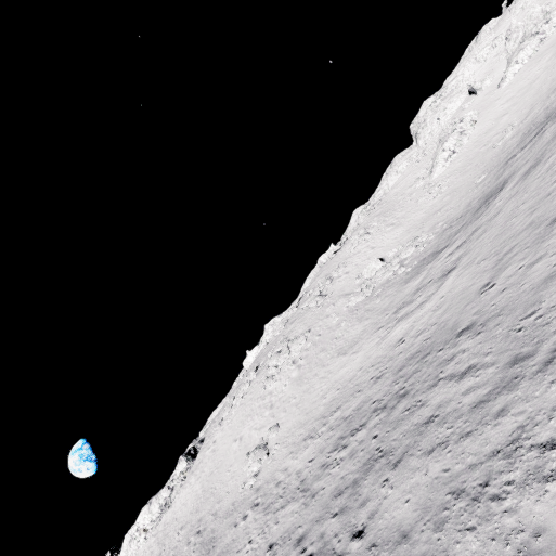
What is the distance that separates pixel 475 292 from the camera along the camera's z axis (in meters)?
16.0

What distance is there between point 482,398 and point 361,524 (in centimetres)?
561

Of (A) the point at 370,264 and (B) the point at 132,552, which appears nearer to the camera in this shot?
(A) the point at 370,264

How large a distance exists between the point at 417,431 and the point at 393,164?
67.3 metres

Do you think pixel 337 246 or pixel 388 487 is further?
pixel 337 246

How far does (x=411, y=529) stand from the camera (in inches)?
349

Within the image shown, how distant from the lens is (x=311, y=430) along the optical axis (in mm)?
23636

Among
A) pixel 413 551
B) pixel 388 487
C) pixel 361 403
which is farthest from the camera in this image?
pixel 361 403

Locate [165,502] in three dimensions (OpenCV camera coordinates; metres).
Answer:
(-12.74, 25.87, 41.00)

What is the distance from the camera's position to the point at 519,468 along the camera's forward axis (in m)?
7.31

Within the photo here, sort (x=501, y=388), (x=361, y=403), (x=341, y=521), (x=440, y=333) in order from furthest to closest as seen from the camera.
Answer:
(x=361, y=403) > (x=440, y=333) > (x=341, y=521) > (x=501, y=388)

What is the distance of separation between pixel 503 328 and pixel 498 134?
36.6 meters

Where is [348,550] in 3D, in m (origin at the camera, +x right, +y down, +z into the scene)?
(2.24, 8.45, 10.63)

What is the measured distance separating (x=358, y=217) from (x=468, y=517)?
5882 cm

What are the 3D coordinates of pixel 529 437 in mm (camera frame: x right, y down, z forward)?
(5886, 3710, 7666)

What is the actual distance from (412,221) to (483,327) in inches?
1182

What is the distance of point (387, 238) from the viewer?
1664 inches

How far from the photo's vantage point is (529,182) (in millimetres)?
20306

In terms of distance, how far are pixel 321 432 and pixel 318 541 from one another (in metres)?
9.21

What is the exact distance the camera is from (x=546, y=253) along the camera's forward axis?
12.9 meters

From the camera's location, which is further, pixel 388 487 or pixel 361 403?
pixel 361 403

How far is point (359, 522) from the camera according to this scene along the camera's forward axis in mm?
11149

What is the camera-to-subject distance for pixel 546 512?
20.2ft
